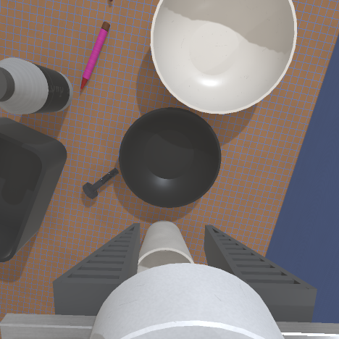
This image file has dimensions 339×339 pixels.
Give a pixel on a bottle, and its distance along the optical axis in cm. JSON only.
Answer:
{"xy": [22, 87], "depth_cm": 24.2}

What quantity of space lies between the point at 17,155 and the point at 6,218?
0.100 metres

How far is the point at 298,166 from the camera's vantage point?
1.008 meters

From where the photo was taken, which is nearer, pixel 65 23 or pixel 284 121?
pixel 65 23

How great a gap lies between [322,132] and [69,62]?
0.838 m

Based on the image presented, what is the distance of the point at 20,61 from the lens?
0.251 metres

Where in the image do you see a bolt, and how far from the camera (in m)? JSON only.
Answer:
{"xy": [99, 184], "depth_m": 0.371}

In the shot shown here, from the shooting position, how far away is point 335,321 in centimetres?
70.0

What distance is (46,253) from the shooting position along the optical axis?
0.410 metres

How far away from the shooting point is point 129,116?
1.209 ft

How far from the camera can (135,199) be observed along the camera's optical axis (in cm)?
39.6

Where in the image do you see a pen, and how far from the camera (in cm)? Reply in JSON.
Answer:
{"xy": [95, 53], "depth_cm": 34.0}

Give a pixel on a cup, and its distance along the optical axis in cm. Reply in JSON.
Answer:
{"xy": [160, 241], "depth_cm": 32.7}

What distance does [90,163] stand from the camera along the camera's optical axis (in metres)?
0.381

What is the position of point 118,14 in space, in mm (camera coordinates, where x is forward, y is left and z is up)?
(339, 65, 196)

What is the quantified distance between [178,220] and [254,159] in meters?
0.141

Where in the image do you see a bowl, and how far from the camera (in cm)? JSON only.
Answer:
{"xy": [169, 157], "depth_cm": 38.0}

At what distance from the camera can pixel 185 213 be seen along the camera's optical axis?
40.5 centimetres

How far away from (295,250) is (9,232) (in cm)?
86.0

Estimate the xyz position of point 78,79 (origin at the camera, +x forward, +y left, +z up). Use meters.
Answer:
(0.355, 0.121, 0.120)
